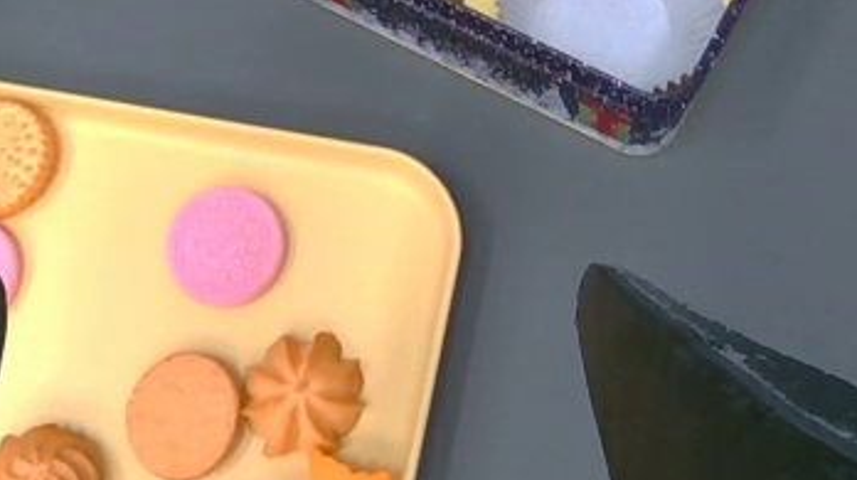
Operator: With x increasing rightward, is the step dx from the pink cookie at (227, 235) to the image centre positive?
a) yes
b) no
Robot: a
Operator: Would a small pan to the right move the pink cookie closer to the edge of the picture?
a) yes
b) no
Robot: a
